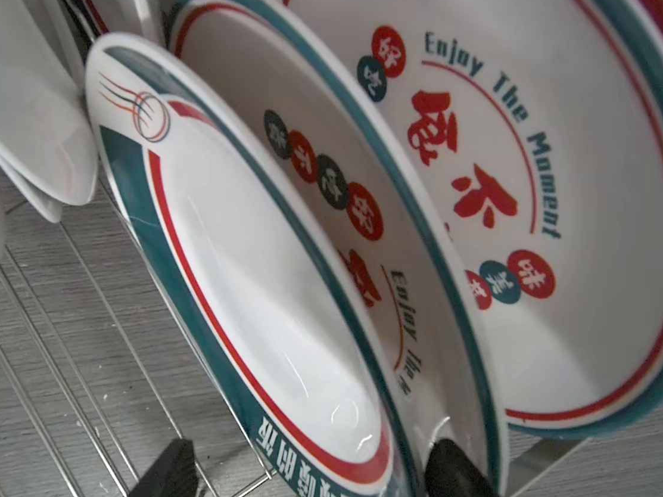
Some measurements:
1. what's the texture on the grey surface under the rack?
wood-grain streaks
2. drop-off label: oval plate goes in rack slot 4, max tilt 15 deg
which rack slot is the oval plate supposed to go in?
slot 4
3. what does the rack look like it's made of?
It looks like shiny metal wire.
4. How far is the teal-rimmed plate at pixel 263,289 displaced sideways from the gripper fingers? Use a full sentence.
Laterally, the teal-rimmed plate at pixel 263,289 lies away from the gripper tips by 2.1 centimetres left.
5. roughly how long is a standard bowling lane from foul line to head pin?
It's about 18.3 m, or 60 feet.
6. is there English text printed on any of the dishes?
yes, there is
